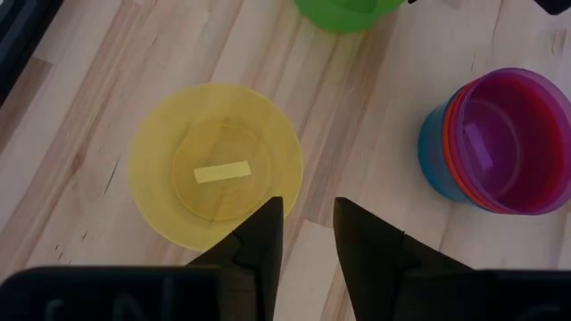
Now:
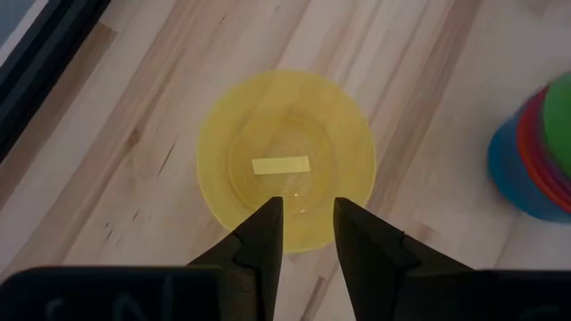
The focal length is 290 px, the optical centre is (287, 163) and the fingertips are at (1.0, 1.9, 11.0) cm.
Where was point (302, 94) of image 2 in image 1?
[237, 105]
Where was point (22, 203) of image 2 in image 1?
out of view
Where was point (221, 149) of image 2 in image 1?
[162, 163]
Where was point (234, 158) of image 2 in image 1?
[176, 169]
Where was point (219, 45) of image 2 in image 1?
[152, 65]
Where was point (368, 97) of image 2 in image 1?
[300, 101]
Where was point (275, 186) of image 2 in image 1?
[219, 192]
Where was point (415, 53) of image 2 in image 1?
[341, 57]
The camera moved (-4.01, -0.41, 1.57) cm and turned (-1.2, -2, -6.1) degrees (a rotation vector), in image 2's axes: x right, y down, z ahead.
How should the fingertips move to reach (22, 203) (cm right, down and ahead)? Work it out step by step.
Same point in image 1: out of view, so can't triangulate
Estimated depth ~ 19.0 cm
Right of the camera ~ -17.6 cm
Down from the camera ~ 2.7 cm
From the fingertips = (right, down, depth) - fingertips = (-17.6, 2.7, 19.0) - (1.0, 1.9, 11.0) = (-18.6, 0.8, 8.0) cm
If I closed now, would that point be between the fingertips? no
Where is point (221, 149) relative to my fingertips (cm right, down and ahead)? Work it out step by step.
Same point in image 1: (162, 163)
Lens distortion: small
Without the rotation = (162, 163) rotated by (1.2, 2, 6.1) degrees = (175, 144)
Shift in x = 175 - 221 = -46 px
Pixels from centre = 175 - 287 = -112 px
Depth = (focal length * move right - pixels from centre * move ahead) / shift = (290 * (-4.01) - (-112) * 1.57) / (-46) = (-1162.9 - (-175.84)) / (-46) = -987.06 / (-46) = 21.5 cm
Right of the camera = (x - centre x) * depth / focal length = (221 - 287) * 21.5 / 290 = -4.9 cm
Down from the camera = (y - centre y) * depth / focal length = (149 - 163) * 21.5 / 290 = -1.0 cm
From the fingertips = (right, down, depth) - fingertips = (-4.9, -1.0, 21.5) - (1.0, 1.9, 11.0) = (-5.9, -2.9, 10.5) cm
If I closed now, would that point be between the fingertips? no
